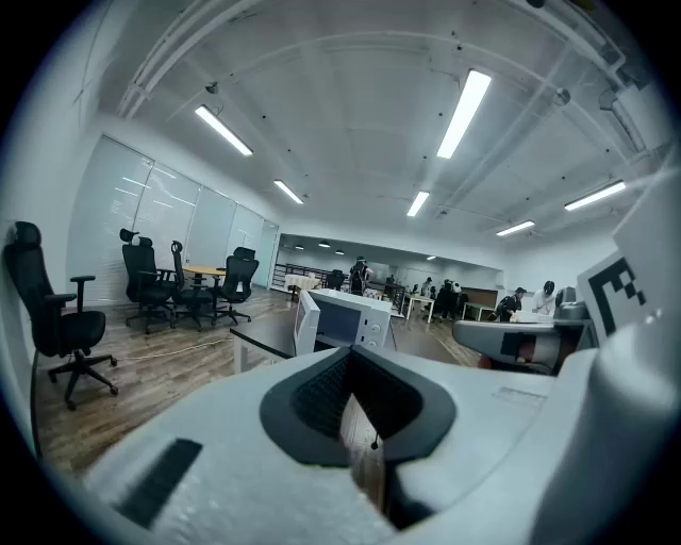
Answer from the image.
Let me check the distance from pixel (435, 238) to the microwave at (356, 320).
17.0 feet.
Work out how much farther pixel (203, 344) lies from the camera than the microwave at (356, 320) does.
2.5 feet.
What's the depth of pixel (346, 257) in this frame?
20.4 feet.
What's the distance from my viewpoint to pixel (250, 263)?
7.5 feet.
